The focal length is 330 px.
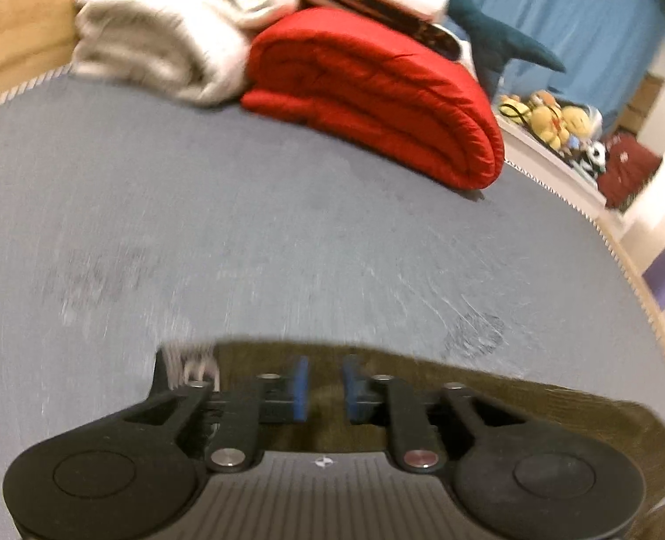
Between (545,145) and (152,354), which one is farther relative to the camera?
(545,145)

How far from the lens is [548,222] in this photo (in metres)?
0.908

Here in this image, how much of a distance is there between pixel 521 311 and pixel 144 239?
0.585m

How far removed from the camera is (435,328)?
0.406 metres

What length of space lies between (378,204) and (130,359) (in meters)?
0.467

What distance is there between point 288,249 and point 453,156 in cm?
50.5

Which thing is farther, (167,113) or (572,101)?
(572,101)

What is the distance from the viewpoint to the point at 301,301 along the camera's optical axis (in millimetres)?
369

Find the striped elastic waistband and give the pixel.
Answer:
(191, 363)

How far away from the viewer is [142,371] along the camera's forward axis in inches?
9.79

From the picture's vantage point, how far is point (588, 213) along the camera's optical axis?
4.152 ft

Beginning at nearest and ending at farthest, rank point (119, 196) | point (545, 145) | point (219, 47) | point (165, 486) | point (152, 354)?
1. point (165, 486)
2. point (152, 354)
3. point (119, 196)
4. point (219, 47)
5. point (545, 145)

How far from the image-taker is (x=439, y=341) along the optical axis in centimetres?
39.3

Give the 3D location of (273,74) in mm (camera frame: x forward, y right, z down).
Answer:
(674, -137, -463)

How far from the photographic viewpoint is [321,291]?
0.390 m

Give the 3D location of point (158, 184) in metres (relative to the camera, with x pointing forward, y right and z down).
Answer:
(0.434, -0.259, -0.131)

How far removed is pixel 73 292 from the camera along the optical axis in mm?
270

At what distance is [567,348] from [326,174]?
556mm
